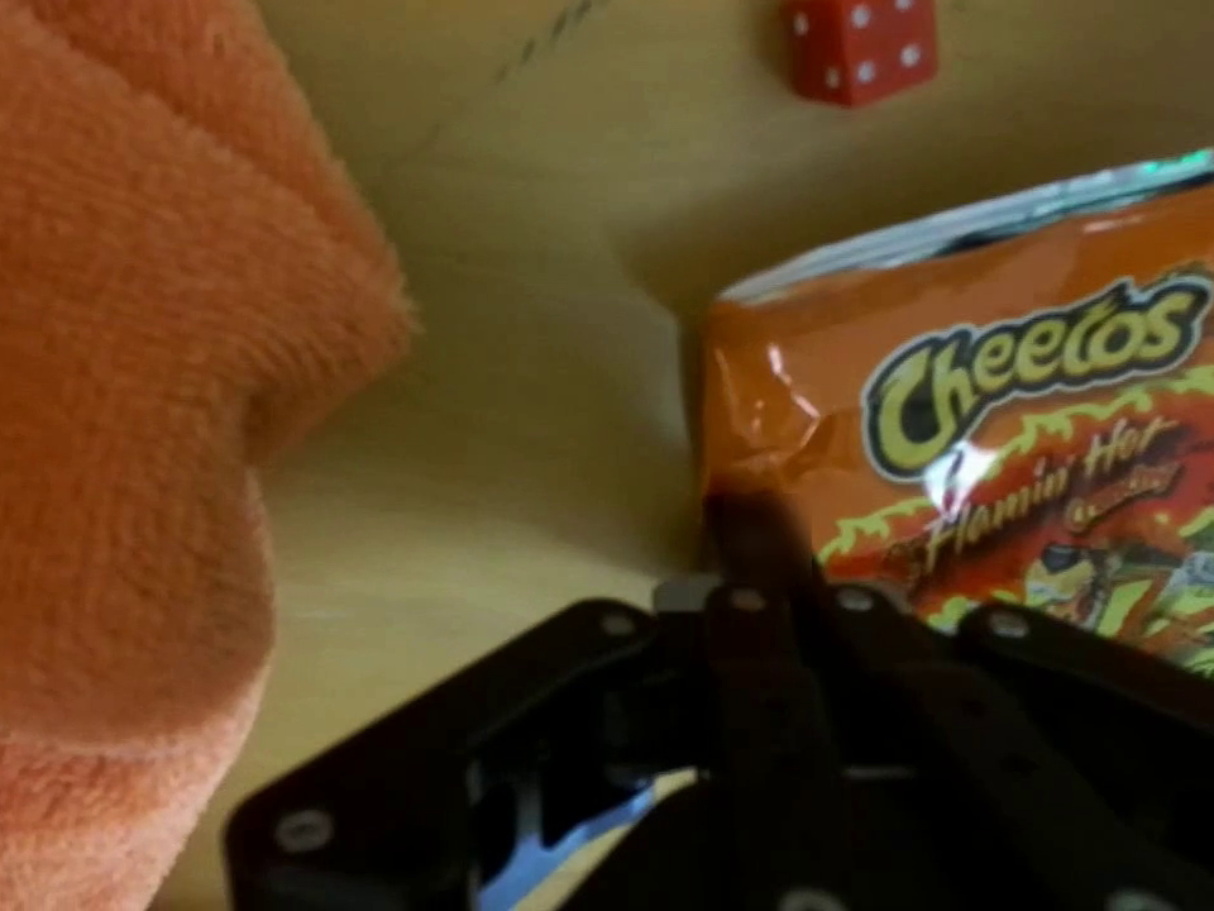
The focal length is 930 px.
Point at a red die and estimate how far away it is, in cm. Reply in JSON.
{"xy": [863, 39], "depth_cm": 13.0}
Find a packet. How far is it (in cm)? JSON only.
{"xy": [1042, 387], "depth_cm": 15.2}
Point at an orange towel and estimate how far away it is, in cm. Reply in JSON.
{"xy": [81, 299], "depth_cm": 8.8}
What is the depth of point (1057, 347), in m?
0.15
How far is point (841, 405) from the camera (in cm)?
14.8
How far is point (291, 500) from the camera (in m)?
0.14
